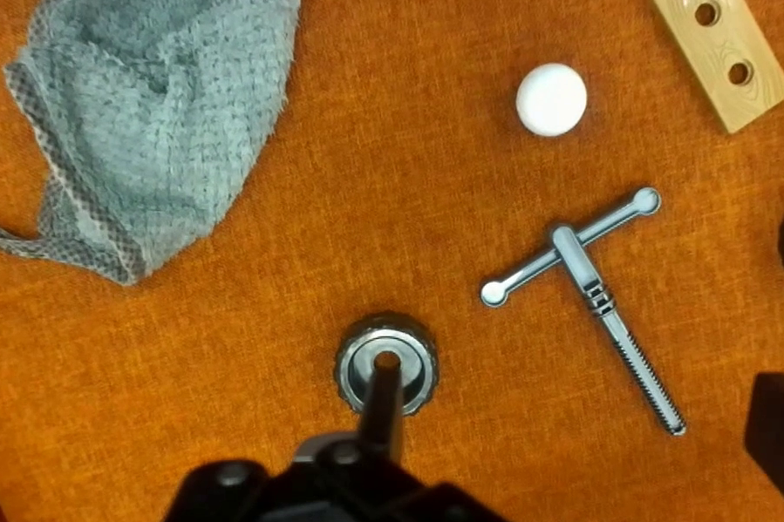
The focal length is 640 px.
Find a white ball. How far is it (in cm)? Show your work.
Location: (551, 100)
Endpoints: (551, 63), (551, 137)
Size in the image = 137 - 63 = 74 px
True size ≈ 3.6 cm
Distance = focal length * true size / size in the image = 640 * 3.6 / 74 = 31.1 cm
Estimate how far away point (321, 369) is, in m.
0.378
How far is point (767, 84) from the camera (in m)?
0.346
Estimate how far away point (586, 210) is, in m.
0.365
